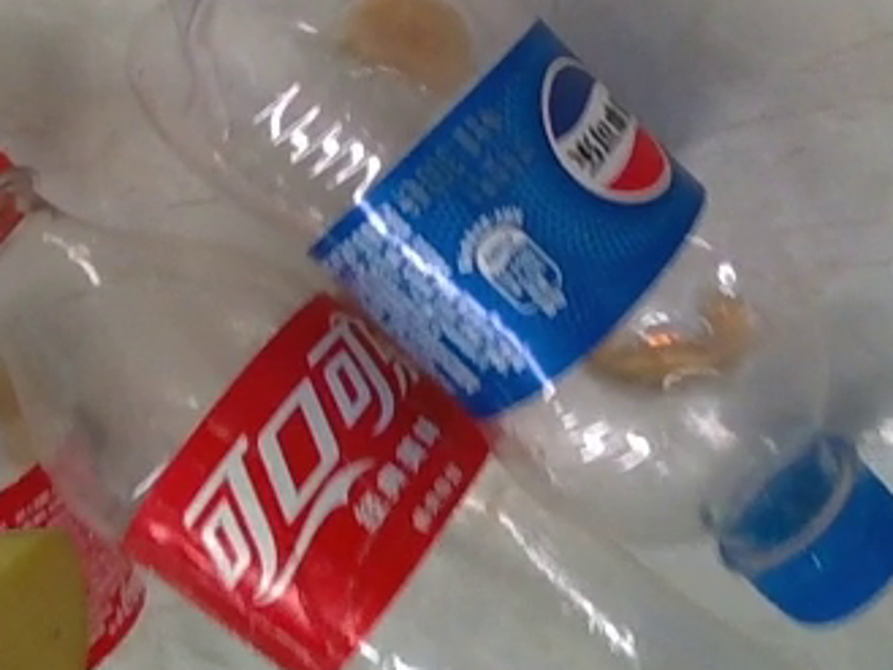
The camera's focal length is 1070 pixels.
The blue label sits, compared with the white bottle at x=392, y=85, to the right in the photo.
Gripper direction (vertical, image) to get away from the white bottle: down.
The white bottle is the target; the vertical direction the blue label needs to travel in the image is up.
